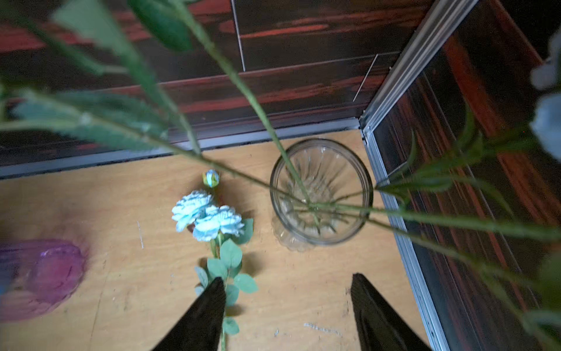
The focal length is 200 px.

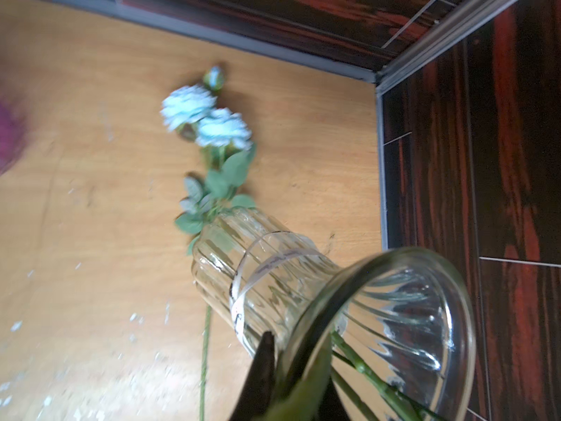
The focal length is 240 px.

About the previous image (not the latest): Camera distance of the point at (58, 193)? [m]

0.378

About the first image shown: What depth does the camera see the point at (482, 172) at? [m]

0.262

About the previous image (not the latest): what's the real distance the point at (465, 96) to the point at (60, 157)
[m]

0.725

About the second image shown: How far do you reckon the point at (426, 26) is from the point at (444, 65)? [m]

0.069

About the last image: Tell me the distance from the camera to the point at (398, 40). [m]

0.424

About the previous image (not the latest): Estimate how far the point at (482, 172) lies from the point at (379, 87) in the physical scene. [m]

0.219

